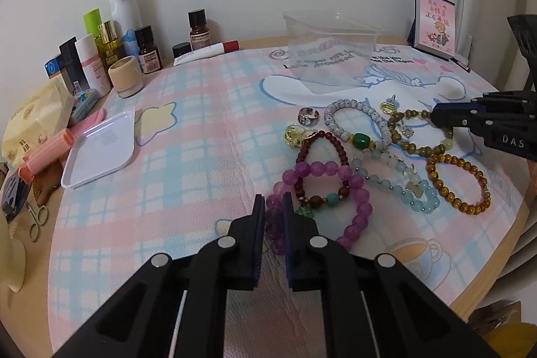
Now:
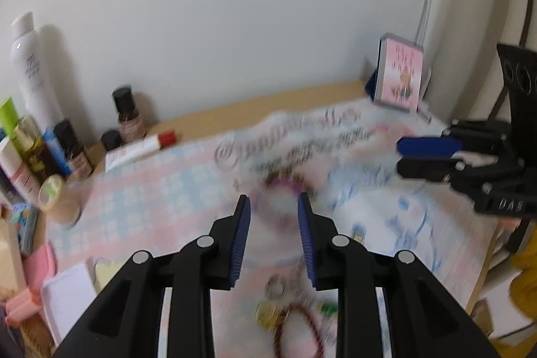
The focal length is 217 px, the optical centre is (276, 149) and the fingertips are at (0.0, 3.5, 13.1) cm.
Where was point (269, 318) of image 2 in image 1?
[297, 138]
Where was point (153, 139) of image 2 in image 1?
[219, 45]
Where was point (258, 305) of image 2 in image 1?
[288, 128]
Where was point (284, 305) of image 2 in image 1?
[314, 131]
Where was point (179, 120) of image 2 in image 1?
[243, 42]
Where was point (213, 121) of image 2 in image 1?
[272, 42]
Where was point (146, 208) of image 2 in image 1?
[205, 76]
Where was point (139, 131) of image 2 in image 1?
[207, 42]
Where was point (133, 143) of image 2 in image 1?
[201, 48]
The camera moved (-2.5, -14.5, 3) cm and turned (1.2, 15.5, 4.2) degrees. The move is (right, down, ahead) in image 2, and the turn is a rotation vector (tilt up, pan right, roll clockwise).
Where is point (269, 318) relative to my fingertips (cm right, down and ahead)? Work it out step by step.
In image 1: (297, 138)
Lens distortion: too large to triangulate
Estimated depth ≈ 14.0 cm
Right of the camera ≈ -0.5 cm
Down from the camera ≈ 14.0 cm
Offset = (right, down, depth) − fingertips = (-0.5, 14.0, 14.0) − (0.0, 3.5, 13.1) = (-0.5, 10.5, 0.9) cm
Between the fingers? no
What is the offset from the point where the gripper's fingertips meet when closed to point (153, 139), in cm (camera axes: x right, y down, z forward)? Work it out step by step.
In image 1: (219, 45)
Lens distortion: too large to triangulate
Estimated depth ≈ 25.7 cm
Right of the camera ≈ -16.4 cm
Down from the camera ≈ -1.3 cm
Offset = (right, down, depth) − fingertips = (-16.4, -1.3, 25.7) − (0.0, 3.5, 13.1) = (-16.4, -4.8, 12.6) cm
Between the fingers? no
